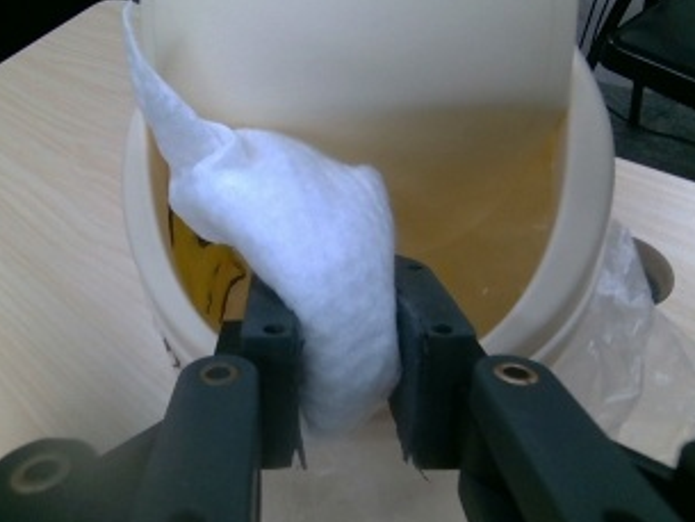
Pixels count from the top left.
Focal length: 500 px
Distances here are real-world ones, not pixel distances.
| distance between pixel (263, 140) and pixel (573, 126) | 2.7 inches. |
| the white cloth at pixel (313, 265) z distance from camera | 3.3 inches. |
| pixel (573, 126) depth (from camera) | 4.5 inches. |
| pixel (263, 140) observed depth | 3.6 inches. |
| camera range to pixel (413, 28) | 4.1 inches. |
